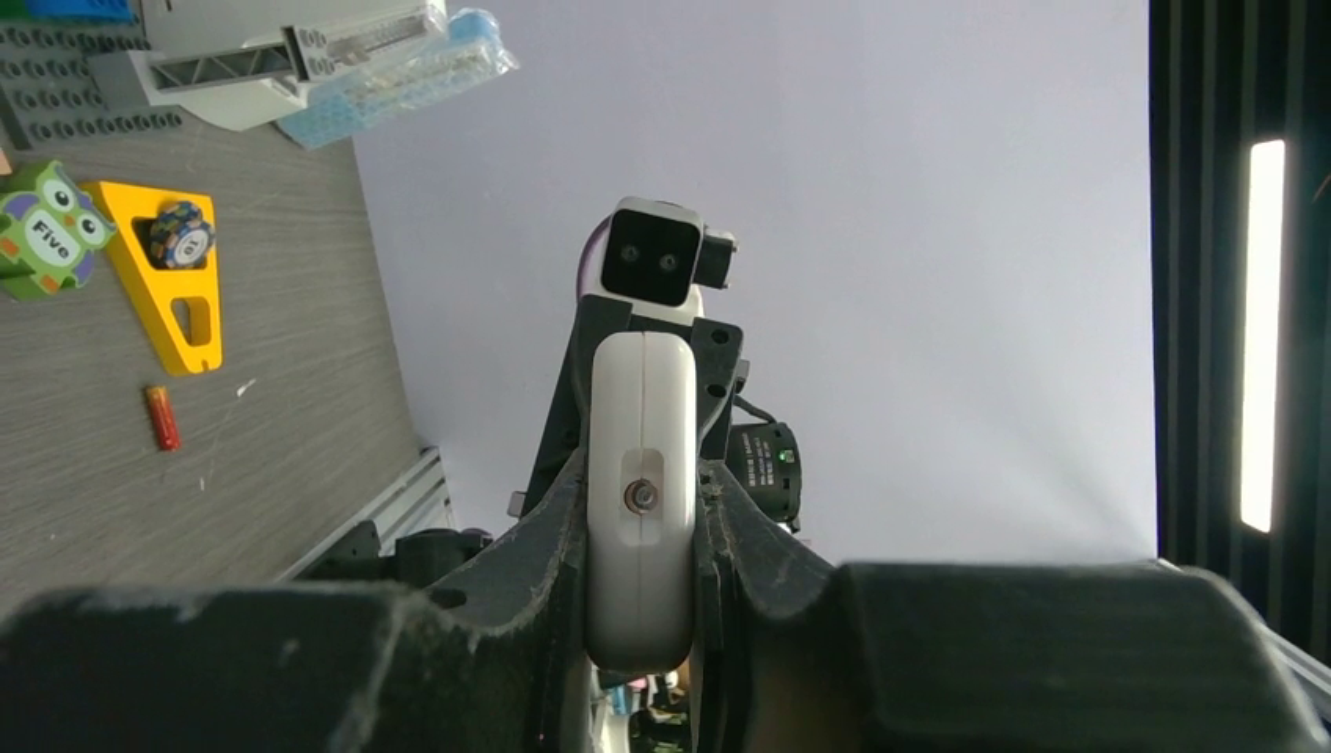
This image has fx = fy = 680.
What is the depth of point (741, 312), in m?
0.848
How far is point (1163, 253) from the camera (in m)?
2.223
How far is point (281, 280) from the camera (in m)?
0.599
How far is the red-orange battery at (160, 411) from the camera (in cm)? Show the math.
True size ≈ 4.4 cm
Opposite edges: (154, 385), (171, 451)
Size in pixels = sqrt((171 - 154)^2 + (451 - 385)^2) = 68 px
Distance from the camera = focal length * true size / size in pixels = 680 * 4.4 / 68 = 44.0 cm
